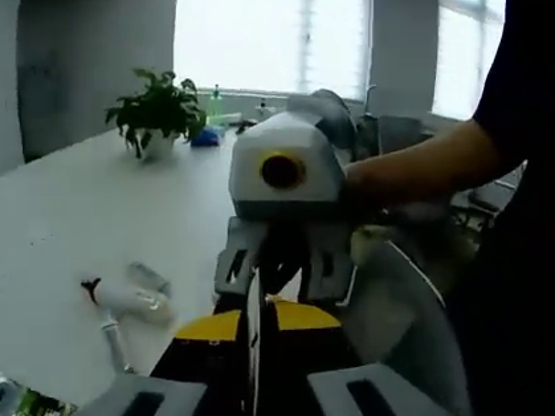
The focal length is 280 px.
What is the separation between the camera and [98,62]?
219.7 cm

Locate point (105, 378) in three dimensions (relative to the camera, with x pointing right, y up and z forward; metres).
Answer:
(-0.215, -0.237, 0.269)

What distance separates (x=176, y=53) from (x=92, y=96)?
1.11 metres

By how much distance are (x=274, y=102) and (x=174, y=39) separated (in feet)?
3.73

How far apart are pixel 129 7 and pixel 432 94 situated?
306.5cm

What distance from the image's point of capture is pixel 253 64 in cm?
222.8

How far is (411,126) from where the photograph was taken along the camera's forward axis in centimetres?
177.6

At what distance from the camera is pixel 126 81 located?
2292 millimetres

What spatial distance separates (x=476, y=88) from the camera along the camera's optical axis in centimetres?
203.9

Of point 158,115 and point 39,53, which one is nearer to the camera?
point 158,115

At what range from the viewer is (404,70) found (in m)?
2.08

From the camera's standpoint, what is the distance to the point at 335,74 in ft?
7.26

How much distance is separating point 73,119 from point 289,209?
340.7 centimetres

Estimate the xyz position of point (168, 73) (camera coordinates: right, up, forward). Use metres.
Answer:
(-0.435, 0.541, 0.979)

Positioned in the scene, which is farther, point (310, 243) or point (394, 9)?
point (394, 9)

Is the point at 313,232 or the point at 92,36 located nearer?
the point at 313,232

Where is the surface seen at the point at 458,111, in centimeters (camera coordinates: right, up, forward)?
(178.8, 84.7, 217.7)

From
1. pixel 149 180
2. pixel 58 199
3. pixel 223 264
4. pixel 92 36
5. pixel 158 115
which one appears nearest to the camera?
pixel 223 264

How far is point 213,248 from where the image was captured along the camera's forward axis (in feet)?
1.87

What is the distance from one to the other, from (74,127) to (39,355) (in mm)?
3210

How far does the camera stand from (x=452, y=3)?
169.2 centimetres

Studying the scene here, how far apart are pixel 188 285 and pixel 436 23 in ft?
9.06

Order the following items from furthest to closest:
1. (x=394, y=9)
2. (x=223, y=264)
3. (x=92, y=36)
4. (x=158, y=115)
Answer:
(x=92, y=36) > (x=394, y=9) > (x=158, y=115) > (x=223, y=264)
